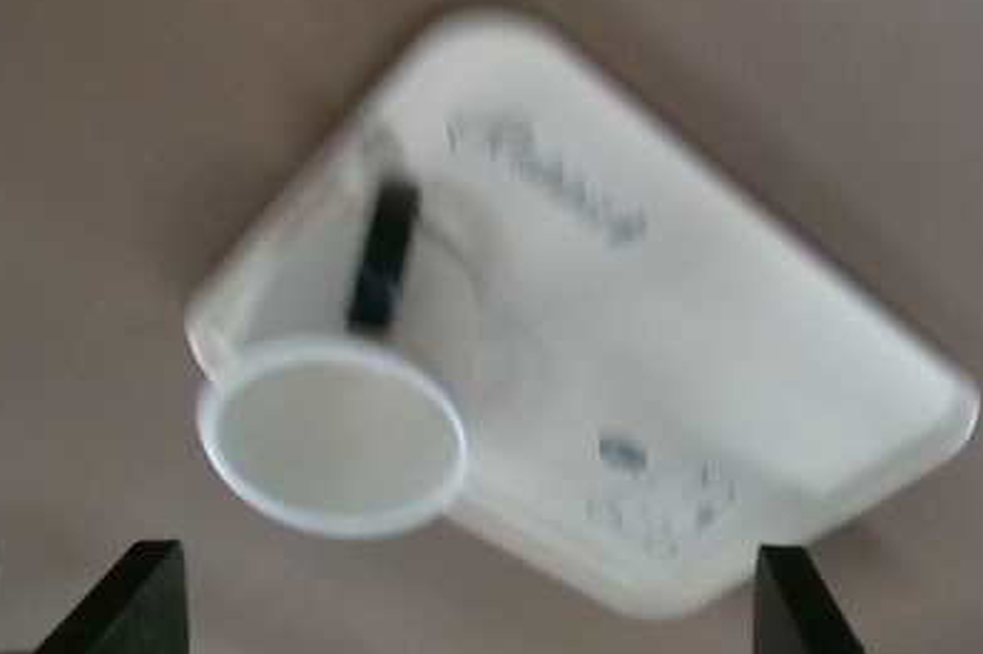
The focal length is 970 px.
the cup fingertip range	8.9 inches
